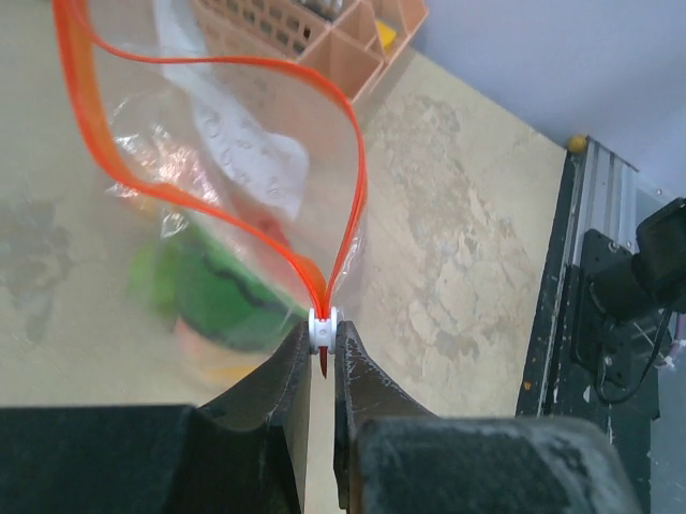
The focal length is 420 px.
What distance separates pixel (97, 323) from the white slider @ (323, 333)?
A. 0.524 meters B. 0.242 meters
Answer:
B
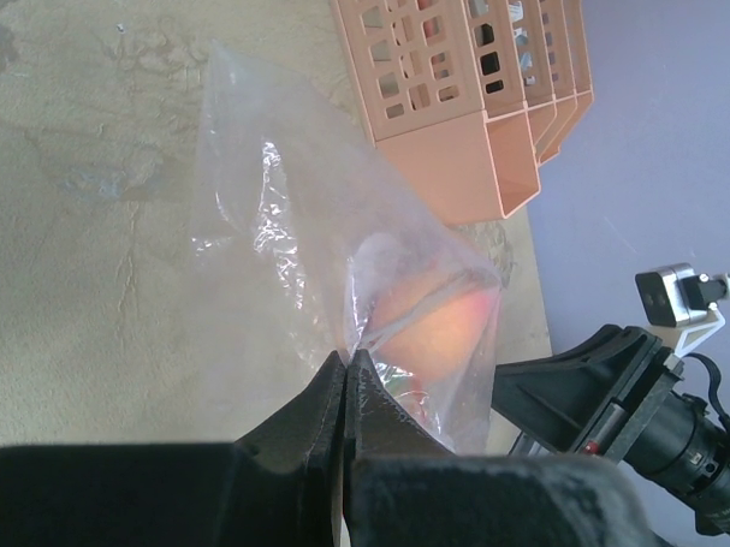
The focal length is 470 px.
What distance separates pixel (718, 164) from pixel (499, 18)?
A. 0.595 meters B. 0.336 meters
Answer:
B
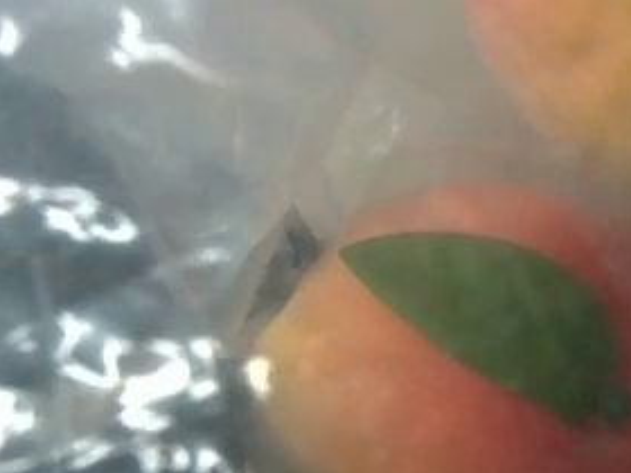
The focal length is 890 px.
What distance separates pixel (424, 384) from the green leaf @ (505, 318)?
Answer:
0.014 meters.
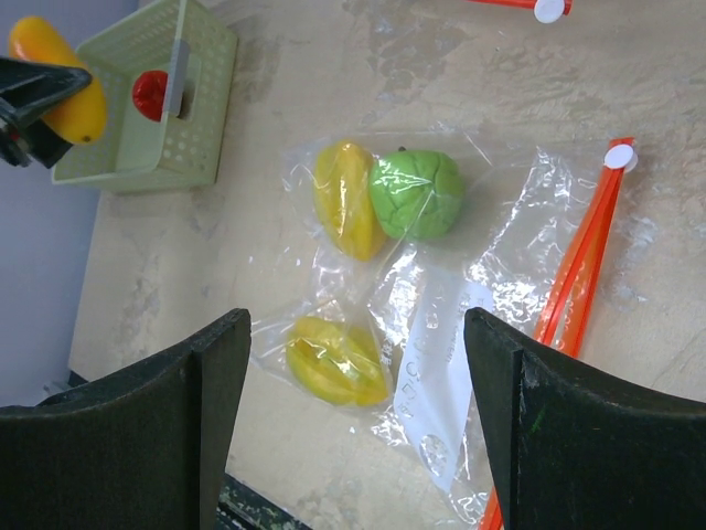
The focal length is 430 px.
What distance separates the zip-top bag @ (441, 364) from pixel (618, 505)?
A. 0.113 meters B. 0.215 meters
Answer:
B
